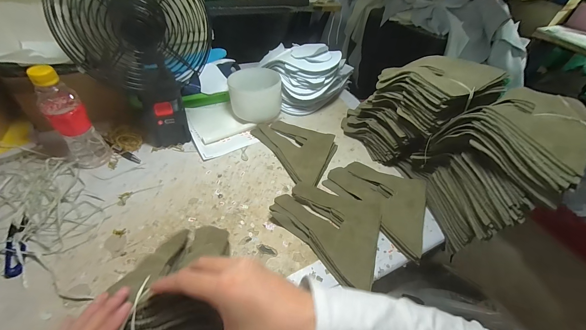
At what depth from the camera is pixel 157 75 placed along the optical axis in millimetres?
481

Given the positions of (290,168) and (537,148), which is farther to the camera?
(290,168)

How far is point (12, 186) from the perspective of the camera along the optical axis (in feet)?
1.48

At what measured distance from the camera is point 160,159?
529 mm

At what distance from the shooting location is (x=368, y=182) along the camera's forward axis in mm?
530

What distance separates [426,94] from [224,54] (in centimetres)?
56.0

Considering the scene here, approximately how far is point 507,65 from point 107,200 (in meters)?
2.25

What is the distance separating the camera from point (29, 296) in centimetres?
34.3

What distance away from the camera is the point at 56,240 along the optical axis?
1.305 feet

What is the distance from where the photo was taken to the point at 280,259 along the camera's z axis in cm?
40.9

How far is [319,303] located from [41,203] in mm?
498

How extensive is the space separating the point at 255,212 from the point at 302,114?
12.65 inches

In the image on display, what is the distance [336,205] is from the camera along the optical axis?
470 millimetres

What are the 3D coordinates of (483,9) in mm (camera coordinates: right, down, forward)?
(1205, -979, 1628)

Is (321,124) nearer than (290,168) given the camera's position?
No

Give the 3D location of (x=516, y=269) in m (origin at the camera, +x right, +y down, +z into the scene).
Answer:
(1.159, 0.543, 1.336)

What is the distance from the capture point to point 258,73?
634 mm

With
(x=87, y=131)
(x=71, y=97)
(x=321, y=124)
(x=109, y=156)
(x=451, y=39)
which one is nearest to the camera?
(x=71, y=97)

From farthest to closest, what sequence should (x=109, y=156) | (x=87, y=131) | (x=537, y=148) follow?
(x=109, y=156) > (x=87, y=131) > (x=537, y=148)

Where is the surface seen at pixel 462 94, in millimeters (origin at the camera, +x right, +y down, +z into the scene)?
(263, -109, 399)

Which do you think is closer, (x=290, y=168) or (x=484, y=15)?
(x=290, y=168)

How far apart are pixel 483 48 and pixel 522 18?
427 mm

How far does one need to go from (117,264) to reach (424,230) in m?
0.51
